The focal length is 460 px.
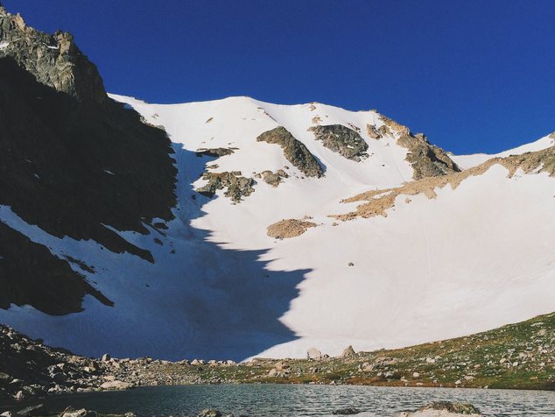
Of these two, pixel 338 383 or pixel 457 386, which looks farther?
pixel 338 383

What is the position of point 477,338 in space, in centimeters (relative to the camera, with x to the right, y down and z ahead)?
(3082, 2000, 6939)

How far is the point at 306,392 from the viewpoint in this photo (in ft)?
157

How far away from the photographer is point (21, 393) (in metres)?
38.9

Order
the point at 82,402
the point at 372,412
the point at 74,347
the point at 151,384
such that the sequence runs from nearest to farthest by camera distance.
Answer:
the point at 372,412, the point at 82,402, the point at 151,384, the point at 74,347

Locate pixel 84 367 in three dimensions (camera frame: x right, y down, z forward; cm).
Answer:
(-2449, 2025, 6013)

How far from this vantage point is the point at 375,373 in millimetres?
57780

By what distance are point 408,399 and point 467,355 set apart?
24382 mm

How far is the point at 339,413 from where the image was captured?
32404 millimetres

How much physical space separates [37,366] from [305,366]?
38.5 m

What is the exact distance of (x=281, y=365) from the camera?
243 feet

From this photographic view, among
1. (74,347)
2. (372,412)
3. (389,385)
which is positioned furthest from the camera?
(74,347)

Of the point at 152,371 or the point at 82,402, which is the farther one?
the point at 152,371

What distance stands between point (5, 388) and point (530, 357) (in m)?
50.2

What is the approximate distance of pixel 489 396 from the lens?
36.3 meters

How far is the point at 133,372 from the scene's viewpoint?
6543 cm

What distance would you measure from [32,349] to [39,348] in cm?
309

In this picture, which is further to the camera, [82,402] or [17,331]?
[17,331]

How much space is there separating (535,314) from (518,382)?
42.1 metres

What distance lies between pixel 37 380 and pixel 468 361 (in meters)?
47.1

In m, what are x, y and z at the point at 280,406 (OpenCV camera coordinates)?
(0.30, 16.21, 37.91)

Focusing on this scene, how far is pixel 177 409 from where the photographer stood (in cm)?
3703

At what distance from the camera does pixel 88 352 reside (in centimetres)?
7925
